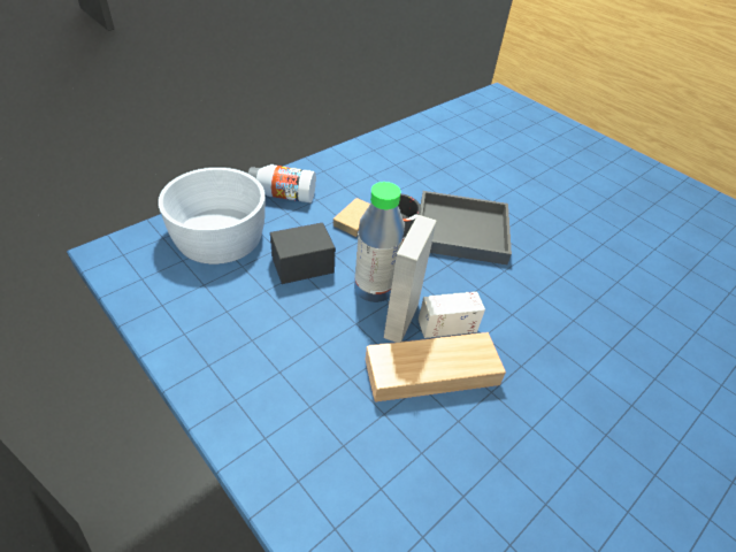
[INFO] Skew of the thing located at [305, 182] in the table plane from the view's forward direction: 85°
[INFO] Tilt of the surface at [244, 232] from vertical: 4°
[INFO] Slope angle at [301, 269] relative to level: 90°
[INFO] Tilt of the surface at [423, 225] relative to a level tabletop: 0°
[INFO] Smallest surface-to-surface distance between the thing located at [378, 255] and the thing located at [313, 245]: 2.9 centimetres
